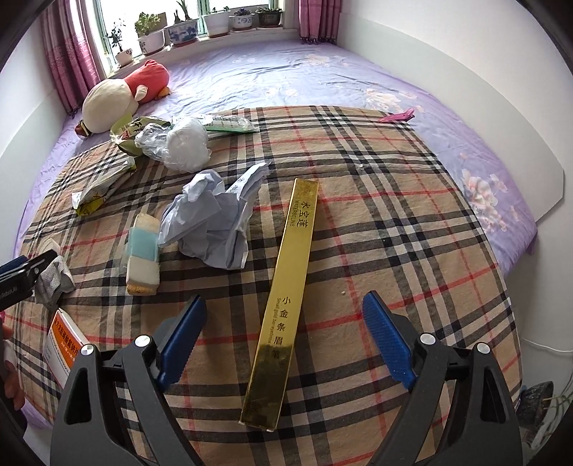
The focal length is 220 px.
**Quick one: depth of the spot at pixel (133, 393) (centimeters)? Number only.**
4.1

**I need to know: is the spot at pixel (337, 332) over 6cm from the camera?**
Yes

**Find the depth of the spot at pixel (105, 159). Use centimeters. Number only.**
21.5

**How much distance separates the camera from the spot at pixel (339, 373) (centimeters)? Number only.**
9.7

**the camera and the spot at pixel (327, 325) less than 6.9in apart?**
Yes

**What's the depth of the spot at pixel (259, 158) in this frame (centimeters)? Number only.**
18.6

